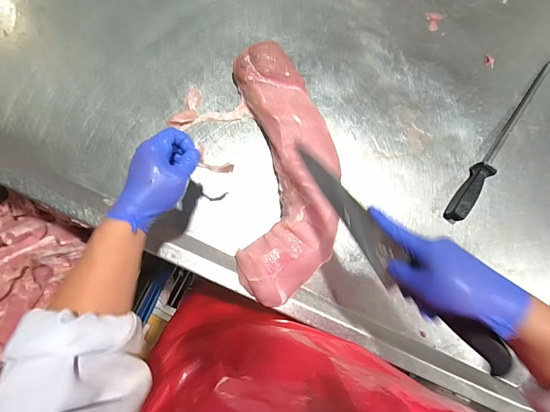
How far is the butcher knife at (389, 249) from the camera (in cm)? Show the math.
Edges: (299, 155), (513, 363)
Real size across the line of sight ≈ 36.9 cm
Size in the image = √((513 − 299)² + (363 − 155)²) = 298 px
Focal length ≈ 310 px
Distance from the camera = focal length × real size / size in the image = 310 × 36.9 / 298 = 38.4 cm
